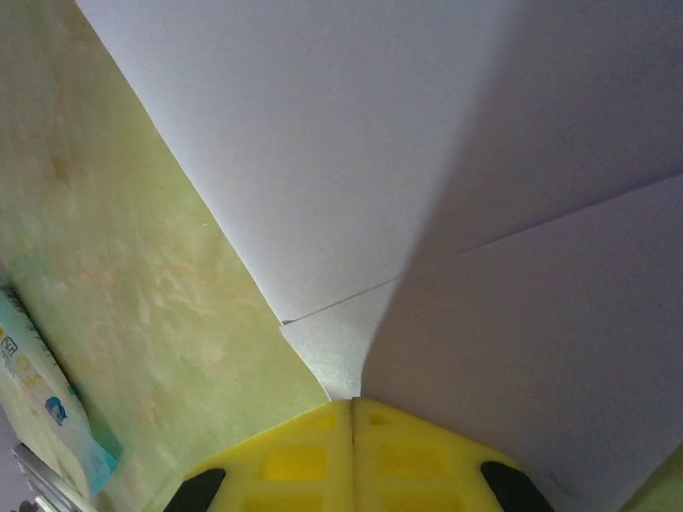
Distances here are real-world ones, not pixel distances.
* **straight-line distance pixel (191,115) to pixel (400,30):** 57mm.
* **camera-to-pixel (400,30) distance:** 61mm.
* **pixel (249,326) camera range:** 111mm.
* **shallower of pixel (303,458) and pixel (191,115):** Pixel (303,458).
* **pixel (421,428) depth (from camera):** 75mm.
